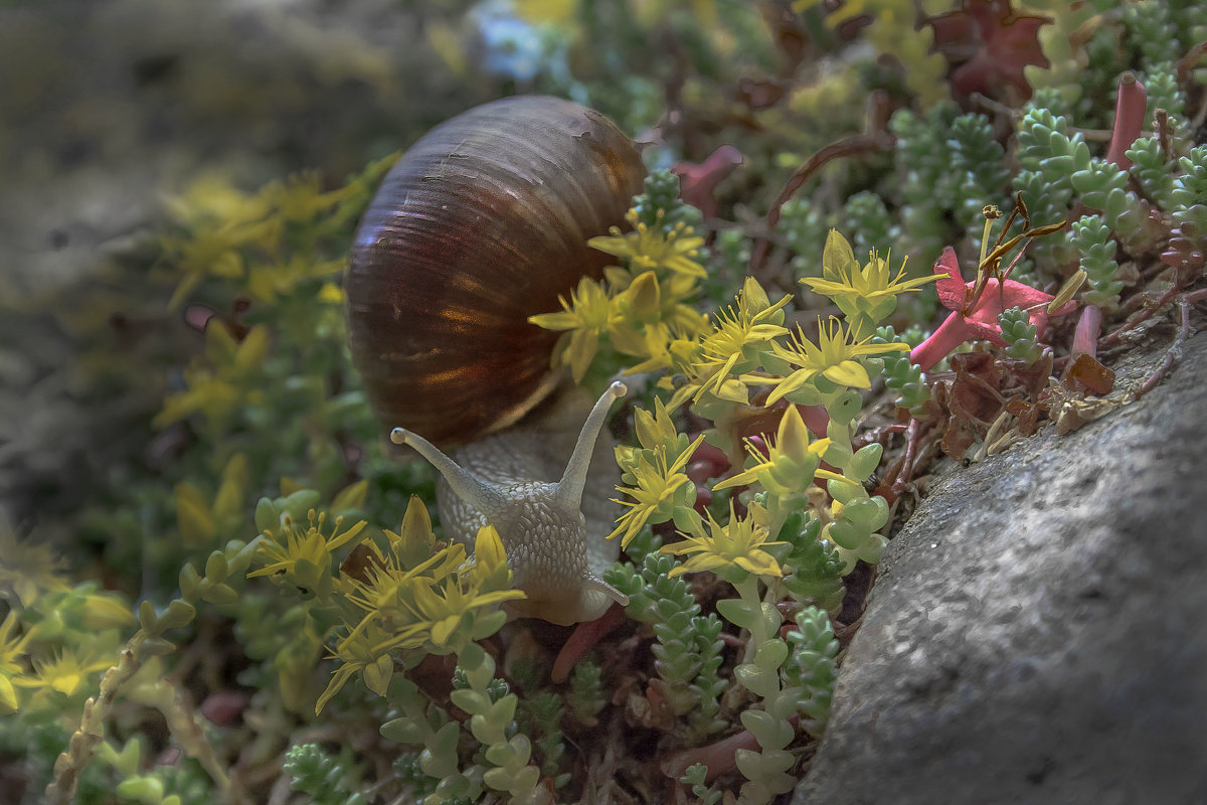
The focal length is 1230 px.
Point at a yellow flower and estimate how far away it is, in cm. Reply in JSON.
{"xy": [861, 283], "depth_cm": 12.2}
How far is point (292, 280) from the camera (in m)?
0.18
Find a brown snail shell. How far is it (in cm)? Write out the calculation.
Position in the image: (481, 261)
Opposite edges: (391, 425), (567, 102)
Size in the image = √((567 - 391)² + (425 - 102)²) = 368 px
Physical size ≈ 4.6 cm
Depth = focal length × physical size / size in the image = 1230 × 4.6 / 368 = 15.4 cm
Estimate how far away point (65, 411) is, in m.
0.21
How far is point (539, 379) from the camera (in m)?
0.16
